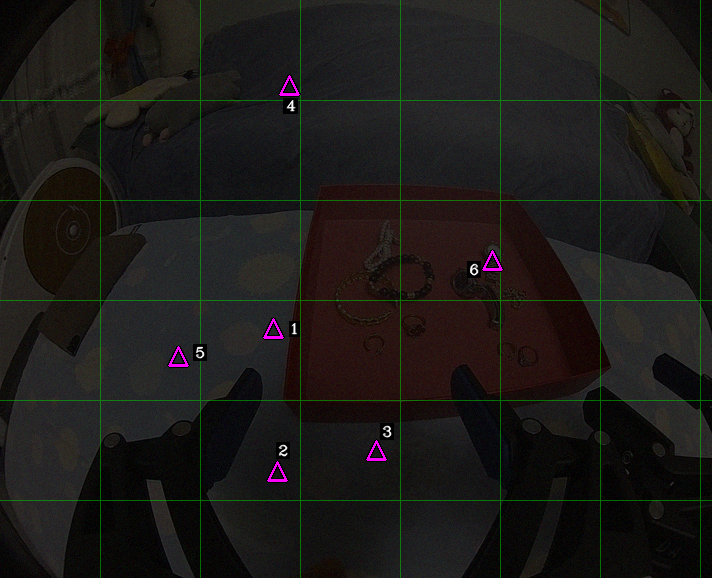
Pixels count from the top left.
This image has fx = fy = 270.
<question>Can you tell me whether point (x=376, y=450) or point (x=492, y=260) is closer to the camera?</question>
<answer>point (x=376, y=450)</answer>
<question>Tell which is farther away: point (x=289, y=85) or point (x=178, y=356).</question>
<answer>point (x=289, y=85)</answer>
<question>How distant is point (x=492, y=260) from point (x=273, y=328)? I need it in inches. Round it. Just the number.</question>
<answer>9</answer>
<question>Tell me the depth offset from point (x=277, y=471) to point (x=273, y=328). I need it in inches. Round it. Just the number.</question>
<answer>3</answer>
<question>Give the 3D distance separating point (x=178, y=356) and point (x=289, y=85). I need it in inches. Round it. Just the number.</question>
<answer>43</answer>
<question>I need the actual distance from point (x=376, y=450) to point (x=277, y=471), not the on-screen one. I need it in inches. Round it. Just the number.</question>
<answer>3</answer>
